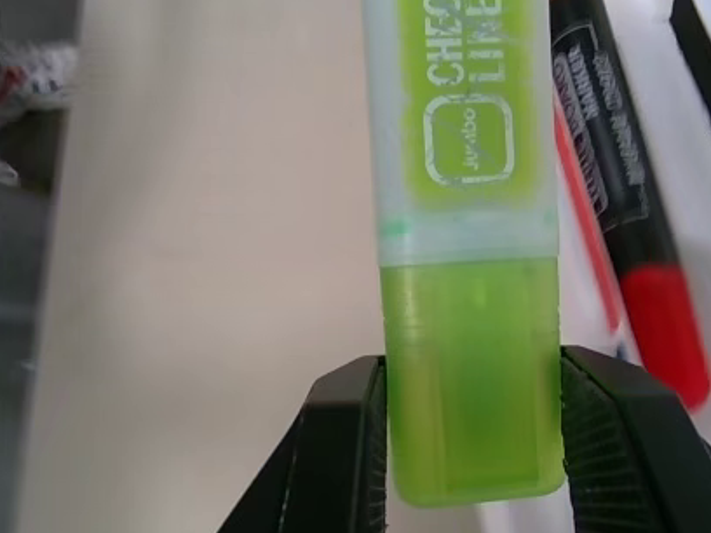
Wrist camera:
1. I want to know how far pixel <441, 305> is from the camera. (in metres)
0.092 m or so.
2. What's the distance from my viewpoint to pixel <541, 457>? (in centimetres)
Roughly 9.2 cm from the viewpoint.
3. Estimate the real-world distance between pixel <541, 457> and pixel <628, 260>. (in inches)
Around 3.6 in.
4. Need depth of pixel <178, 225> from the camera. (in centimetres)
About 20.2 cm from the camera.
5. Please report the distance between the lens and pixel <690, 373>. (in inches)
6.0 in or so.
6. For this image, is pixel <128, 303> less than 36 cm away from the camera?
Yes
